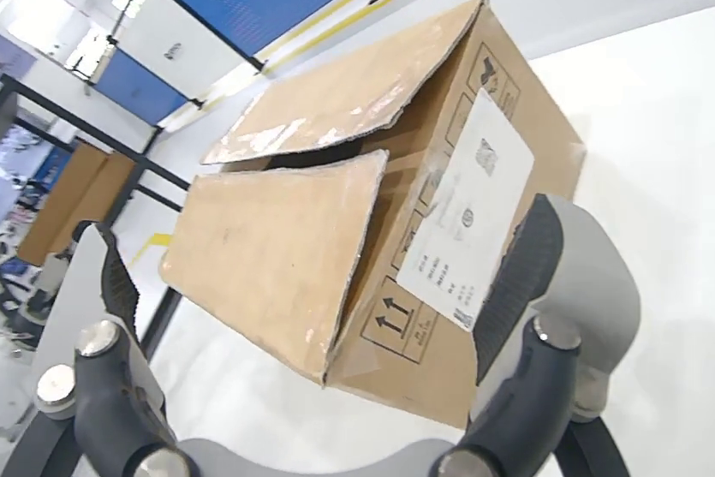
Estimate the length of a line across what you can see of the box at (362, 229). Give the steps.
True size ≈ 23.8 cm
Opposite edges: (297, 370), (469, 2)
Size in pixels = sqrt((469 - 297)^2 + (370 - 2)^2) = 406 px
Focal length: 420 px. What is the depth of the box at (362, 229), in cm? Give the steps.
Depth = focal length * true size / size in pixels = 420 * 23.8 / 406 = 24.6 cm
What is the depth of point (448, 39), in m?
0.25
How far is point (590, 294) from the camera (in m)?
0.07
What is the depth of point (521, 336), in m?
0.07
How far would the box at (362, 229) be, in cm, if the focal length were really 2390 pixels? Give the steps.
Depth = focal length * true size / size in pixels = 2390 * 23.8 / 406 = 140.1 cm
